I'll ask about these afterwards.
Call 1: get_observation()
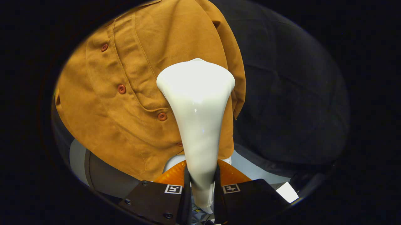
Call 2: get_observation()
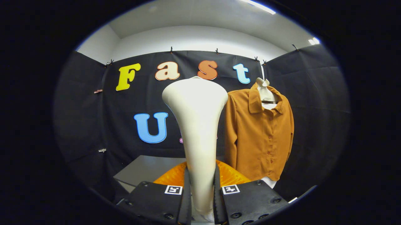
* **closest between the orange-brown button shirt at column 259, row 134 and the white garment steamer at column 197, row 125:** white garment steamer
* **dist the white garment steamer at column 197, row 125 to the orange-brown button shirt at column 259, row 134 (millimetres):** 405
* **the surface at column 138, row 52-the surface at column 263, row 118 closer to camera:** surface at column 263, row 118
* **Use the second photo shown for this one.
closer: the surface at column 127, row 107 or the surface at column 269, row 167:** surface at column 269, row 167
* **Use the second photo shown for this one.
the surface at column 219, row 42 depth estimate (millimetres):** 994
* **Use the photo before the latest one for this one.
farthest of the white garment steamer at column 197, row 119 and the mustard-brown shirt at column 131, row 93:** mustard-brown shirt
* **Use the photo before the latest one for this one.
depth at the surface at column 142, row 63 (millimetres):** 111
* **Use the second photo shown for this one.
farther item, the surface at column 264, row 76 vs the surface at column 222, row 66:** surface at column 264, row 76
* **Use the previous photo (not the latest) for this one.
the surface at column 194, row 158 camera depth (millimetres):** 102
